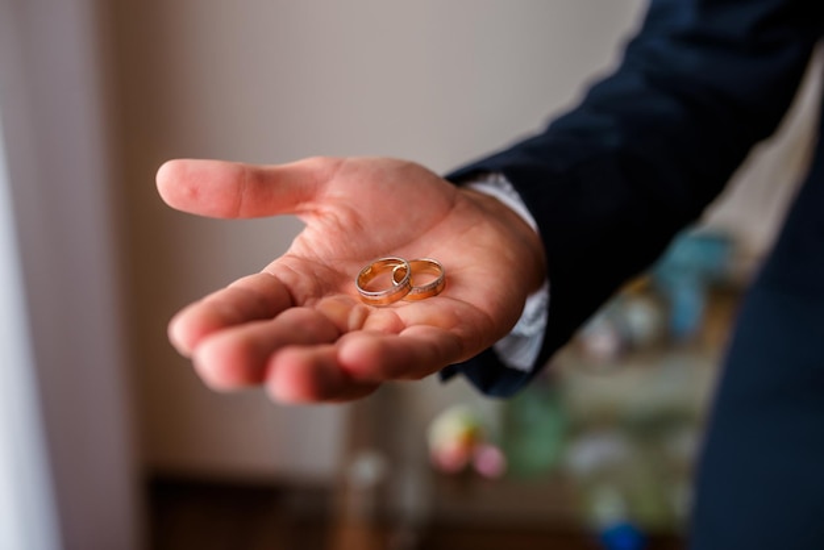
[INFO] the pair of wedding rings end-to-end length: 3.6 cm
